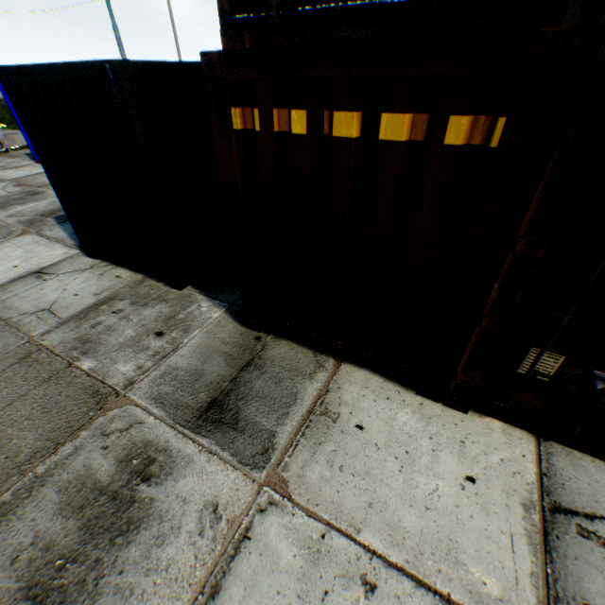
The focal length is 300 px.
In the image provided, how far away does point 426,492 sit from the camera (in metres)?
2.57

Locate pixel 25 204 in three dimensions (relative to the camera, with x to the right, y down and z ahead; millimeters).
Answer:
(-7905, -2797, 8648)

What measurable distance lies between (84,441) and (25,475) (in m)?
0.48

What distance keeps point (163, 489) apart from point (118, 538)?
0.41 metres

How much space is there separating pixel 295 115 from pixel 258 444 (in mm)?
2921

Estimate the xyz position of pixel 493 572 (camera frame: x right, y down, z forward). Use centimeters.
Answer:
(136, 192, 215)

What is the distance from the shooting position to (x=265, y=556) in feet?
7.37

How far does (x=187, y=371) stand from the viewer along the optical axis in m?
3.67

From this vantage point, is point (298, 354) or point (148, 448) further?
point (298, 354)

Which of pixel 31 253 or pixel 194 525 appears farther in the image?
pixel 31 253

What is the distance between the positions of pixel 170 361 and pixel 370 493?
2.69 metres

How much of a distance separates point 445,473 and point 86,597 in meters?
2.87

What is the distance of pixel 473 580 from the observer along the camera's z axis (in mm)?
2119

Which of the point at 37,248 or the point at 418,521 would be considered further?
the point at 37,248

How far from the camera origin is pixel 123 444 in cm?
295

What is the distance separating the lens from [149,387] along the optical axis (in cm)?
349

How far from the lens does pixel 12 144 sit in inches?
625

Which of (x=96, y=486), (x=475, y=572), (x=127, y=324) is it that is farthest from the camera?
(x=127, y=324)

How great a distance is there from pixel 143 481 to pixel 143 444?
1.19ft

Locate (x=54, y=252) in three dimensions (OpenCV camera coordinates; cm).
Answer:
(-510, -102, 622)

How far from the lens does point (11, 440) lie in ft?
9.85

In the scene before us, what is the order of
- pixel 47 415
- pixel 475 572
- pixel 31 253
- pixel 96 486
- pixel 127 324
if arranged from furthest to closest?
pixel 31 253 → pixel 127 324 → pixel 47 415 → pixel 96 486 → pixel 475 572

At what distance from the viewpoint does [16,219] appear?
7.73 meters
